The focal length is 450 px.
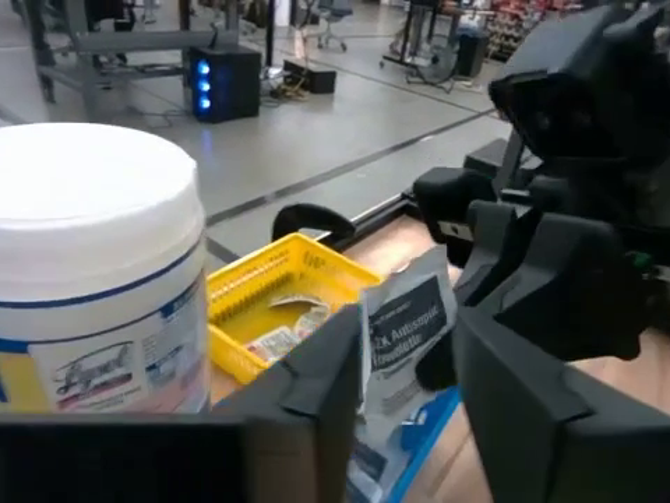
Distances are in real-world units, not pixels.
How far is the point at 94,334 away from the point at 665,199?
8.93 inches

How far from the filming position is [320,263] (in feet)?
1.501

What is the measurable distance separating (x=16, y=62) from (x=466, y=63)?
13.990 feet

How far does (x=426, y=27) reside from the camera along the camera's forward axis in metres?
4.949

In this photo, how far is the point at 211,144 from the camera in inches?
120.58

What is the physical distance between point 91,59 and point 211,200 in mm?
1449

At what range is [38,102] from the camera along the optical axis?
3.155 metres

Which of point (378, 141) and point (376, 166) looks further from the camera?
point (378, 141)

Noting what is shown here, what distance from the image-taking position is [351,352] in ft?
0.266

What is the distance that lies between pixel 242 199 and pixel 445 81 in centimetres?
354.3

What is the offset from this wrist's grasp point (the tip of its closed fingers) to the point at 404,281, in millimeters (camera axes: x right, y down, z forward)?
(4, -10, 40)

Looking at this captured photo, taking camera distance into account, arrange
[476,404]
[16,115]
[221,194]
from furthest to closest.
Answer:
[16,115]
[221,194]
[476,404]

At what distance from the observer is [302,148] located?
124.96 inches

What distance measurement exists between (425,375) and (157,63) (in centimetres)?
387.5

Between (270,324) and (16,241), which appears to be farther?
(270,324)

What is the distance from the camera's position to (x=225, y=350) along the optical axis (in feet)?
1.125

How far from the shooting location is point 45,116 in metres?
2.986

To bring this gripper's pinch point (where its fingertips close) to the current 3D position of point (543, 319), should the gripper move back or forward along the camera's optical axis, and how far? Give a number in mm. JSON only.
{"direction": "forward", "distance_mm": 47}

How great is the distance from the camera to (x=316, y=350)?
81mm

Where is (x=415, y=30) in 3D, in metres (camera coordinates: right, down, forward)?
(0.895, -2.452, 4.948)

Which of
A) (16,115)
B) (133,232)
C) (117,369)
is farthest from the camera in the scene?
(16,115)

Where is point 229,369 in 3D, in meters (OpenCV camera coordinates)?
(-0.081, 0.091, 0.356)

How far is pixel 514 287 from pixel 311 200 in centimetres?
240.2

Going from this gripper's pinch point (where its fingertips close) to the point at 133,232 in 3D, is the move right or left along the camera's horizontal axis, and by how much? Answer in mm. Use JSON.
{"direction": "left", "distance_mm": 97}

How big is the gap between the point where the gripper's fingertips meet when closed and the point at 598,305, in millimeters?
87

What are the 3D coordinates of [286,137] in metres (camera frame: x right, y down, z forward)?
(-0.342, -0.825, 3.325)

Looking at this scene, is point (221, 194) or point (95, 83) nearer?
point (221, 194)
